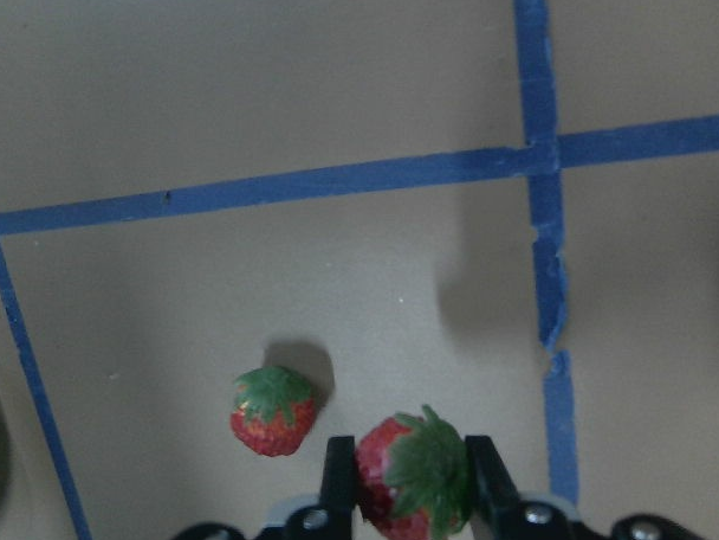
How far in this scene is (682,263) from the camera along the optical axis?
0.161m

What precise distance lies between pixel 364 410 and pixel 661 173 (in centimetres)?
12.9

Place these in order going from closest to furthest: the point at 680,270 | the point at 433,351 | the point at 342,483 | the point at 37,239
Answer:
the point at 342,483 → the point at 680,270 → the point at 433,351 → the point at 37,239

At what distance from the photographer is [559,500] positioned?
0.183 meters

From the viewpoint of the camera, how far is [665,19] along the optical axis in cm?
14.7

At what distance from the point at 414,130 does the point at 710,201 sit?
0.089m

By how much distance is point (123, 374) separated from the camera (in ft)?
0.800

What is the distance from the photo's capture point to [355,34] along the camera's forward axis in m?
0.174

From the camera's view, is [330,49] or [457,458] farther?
[330,49]

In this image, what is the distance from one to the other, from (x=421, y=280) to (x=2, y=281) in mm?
196

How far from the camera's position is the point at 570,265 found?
0.171 meters

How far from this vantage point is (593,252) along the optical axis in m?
0.168

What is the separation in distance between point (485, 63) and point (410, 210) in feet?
0.165

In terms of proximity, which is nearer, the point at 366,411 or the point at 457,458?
the point at 457,458

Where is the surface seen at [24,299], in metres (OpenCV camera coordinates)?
(-0.153, 0.013, 0.251)

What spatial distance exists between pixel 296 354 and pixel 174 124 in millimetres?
97

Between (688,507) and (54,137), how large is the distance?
10.62 inches

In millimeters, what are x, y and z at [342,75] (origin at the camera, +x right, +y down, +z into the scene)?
(-6, -63, 178)

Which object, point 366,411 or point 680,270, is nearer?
point 680,270

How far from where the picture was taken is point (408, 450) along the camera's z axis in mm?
143

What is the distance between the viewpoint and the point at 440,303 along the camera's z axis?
18.8 centimetres

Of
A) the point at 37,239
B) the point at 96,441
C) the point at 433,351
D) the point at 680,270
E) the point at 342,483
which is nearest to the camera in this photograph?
the point at 342,483

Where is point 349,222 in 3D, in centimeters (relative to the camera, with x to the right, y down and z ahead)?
(-0.3, -1.7, 19.1)
